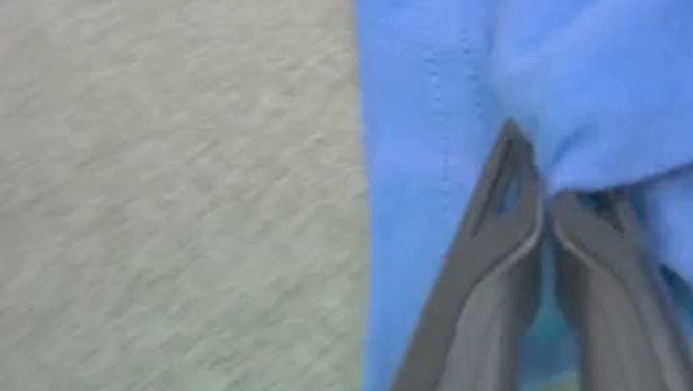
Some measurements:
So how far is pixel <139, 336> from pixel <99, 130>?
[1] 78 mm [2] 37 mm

2

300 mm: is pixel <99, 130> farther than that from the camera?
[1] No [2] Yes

1

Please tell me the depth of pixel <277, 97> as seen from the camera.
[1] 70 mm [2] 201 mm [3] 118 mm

3

